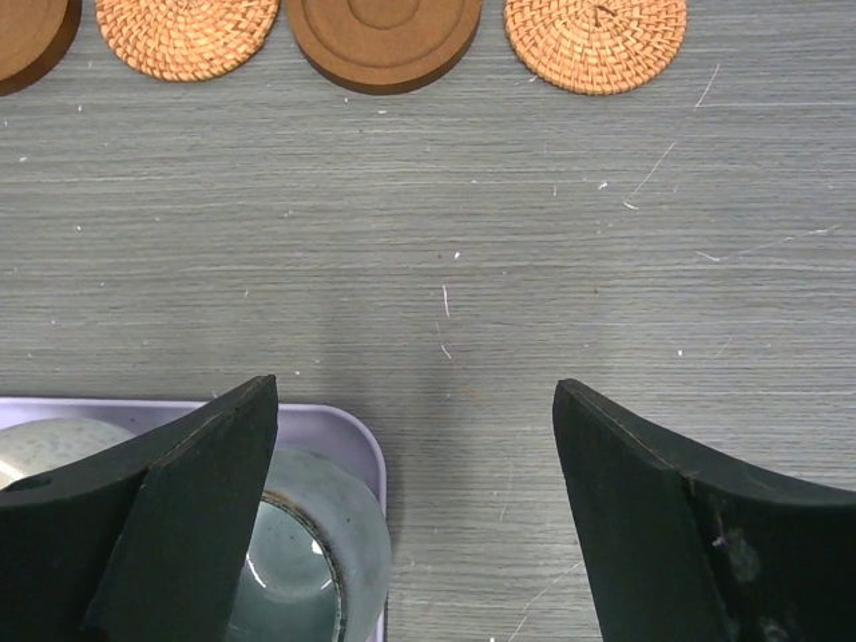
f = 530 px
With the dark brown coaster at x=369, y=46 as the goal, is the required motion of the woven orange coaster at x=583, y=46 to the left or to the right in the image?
left
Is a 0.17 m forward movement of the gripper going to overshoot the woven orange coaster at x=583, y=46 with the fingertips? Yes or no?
no
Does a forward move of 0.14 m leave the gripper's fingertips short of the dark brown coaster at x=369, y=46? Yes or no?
yes
